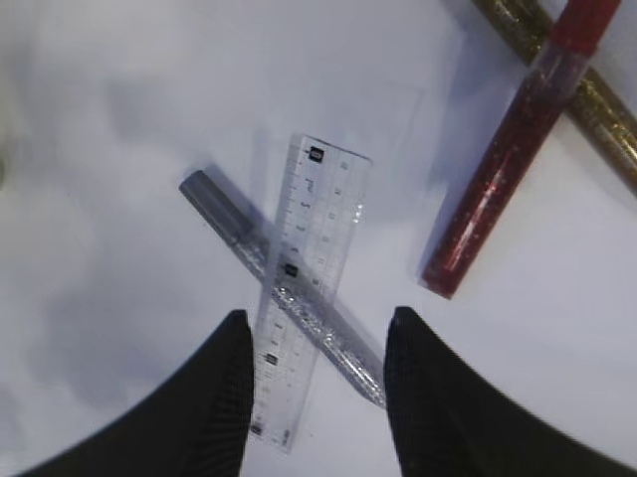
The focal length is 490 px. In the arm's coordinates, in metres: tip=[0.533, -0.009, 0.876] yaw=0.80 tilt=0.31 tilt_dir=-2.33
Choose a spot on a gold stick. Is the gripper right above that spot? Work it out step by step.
Gold stick: pixel (597, 104)
Spot straight below the gripper: (376, 200)
Offset right in the image ≈ 0.069 m
Offset up in the image ≈ 0.043 m
Image right, in the arm's axes = (cos(yaw), sin(yaw)) = (cos(0.80), sin(0.80)) = (0.697, 0.717)
Image up, in the arm's axes = (-sin(yaw), cos(yaw)) = (-0.717, 0.697)
Move = offset right × image right + offset up × image up = 0.069 × (0.697, 0.717) + 0.043 × (-0.717, 0.697) = (0.017, 0.079) m
Goal = tip + move = (0.533, -0.009) + (0.017, 0.079) = (0.550, 0.070) m
Length of the move = √(0.017² + 0.079²) = 0.081 m
Lined up (within 0.02 m)? 0.081 ≥ 0.02, so no
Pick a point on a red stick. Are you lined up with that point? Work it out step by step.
Red stick: pixel (518, 159)
Spot straight below the gripper: (376, 200)
Offset right in the image ≈ 0.048 m
Offset up in the image ≈ 0.025 m
Image right, in the arm's axes = (cos(yaw), sin(yaw)) = (cos(0.80), sin(0.80)) = (0.697, 0.717)
Image up, in the arm's axes = (-sin(yaw), cos(yaw)) = (-0.717, 0.697)
Move = offset right × image right + offset up × image up = 0.048 × (0.697, 0.717) + 0.025 × (-0.717, 0.697) = (0.016, 0.052) m
Goal = tip + move = (0.533, -0.009) + (0.016, 0.052) = (0.549, 0.043) m
Length of the move = √(0.016² + 0.052²) = 0.054 m
Lined up (within 0.02 m)? 0.054 ≥ 0.02, so no
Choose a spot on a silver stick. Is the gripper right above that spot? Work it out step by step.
Silver stick: pixel (249, 238)
Spot straight below the gripper: (376, 200)
Offset right in the image ≈ -0.050 m
Offset up in the image ≈ -0.019 m
Image right, in the arm's axes = (cos(yaw), sin(yaw)) = (cos(0.80), sin(0.80)) = (0.697, 0.717)
Image up, in the arm's axes = (-sin(yaw), cos(yaw)) = (-0.717, 0.697)
Move = offset right × image right + offset up × image up = -0.050 × (0.697, 0.717) + (-0.019) × (-0.717, 0.697) = (-0.021, -0.049) m
Goal = tip + move = (0.533, -0.009) + (-0.021, -0.049) = (0.512, -0.058) m
Length of the move = √((-0.021)² + (-0.049)²) = 0.053 m
Lined up (within 0.02 m)? 0.053 ≥ 0.02, so no
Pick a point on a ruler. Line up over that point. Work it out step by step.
Ruler: pixel (309, 258)
Spot straight below the gripper: (376, 200)
Offset right in the image ≈ -0.027 m
Offset up in the image ≈ -0.030 m
Image right, in the arm's axes = (cos(yaw), sin(yaw)) = (cos(0.80), sin(0.80)) = (0.697, 0.717)
Image up, in the arm's axes = (-sin(yaw), cos(yaw)) = (-0.717, 0.697)
Move = offset right × image right + offset up × image up = -0.027 × (0.697, 0.717) + (-0.030) × (-0.717, 0.697) = (0.003, -0.040) m
Goal = tip + move = (0.533, -0.009) + (0.003, -0.040) = (0.536, -0.049) m
Length of the move = √(0.003² + (-0.040)²) = 0.040 m
Already lined up (within 0.02 m)? 0.040 ≥ 0.02, so no
